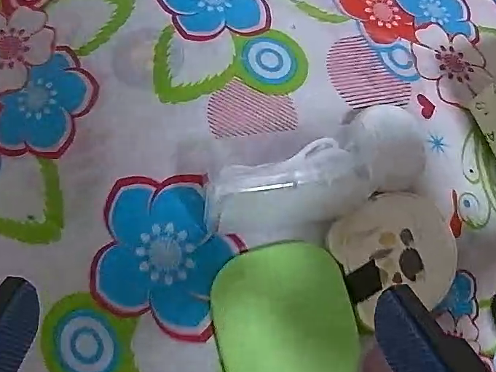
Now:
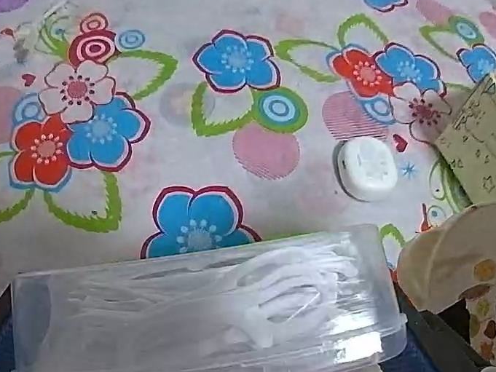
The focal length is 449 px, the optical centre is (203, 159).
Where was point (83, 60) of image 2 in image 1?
[17, 7]
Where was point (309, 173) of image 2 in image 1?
[309, 152]
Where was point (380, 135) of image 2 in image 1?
[402, 97]
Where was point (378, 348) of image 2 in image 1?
moved
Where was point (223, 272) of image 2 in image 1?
moved
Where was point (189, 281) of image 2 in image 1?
moved
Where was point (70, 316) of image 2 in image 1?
moved
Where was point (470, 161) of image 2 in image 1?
out of view
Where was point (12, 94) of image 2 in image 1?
out of view
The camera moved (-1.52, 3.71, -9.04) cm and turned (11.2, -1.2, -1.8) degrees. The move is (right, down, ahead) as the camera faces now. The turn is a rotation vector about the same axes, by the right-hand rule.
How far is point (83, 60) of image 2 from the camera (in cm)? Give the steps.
Match in image 1: (17, 7)
Lens distortion: too large to triangulate
Estimated depth ≈ 40.9 cm
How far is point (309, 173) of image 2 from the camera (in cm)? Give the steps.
Match in image 1: (309, 152)
Lens distortion: small
Without the rotation = (309, 152) rotated by (-11.2, 1.2, 1.8) degrees = (320, 244)
Parallax in y = 244 − 173 = 71 px
Pixels from centre = 244 − 159 = 85 px
Depth = (focal length × move down − pixels from centre × move ahead) ÷ parallax = (449 × 3.71 − 85 × (-9.04)) ÷ 71 = (1665.79 − (-768.4)) ÷ 71 = 2434.19 ÷ 71 = 34.3 cm
